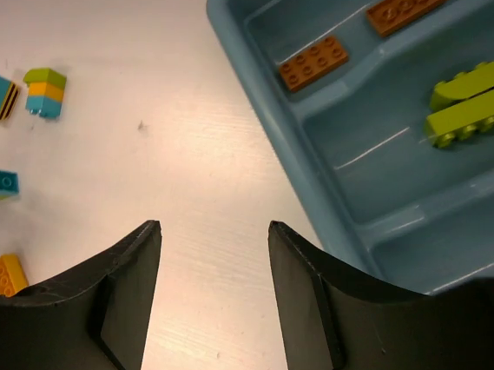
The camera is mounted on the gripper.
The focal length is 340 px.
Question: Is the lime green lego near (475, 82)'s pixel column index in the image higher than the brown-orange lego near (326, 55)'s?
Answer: yes

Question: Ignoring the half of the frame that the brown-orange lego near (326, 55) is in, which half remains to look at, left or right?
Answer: left

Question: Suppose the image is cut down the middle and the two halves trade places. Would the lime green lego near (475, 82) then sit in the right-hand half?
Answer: no

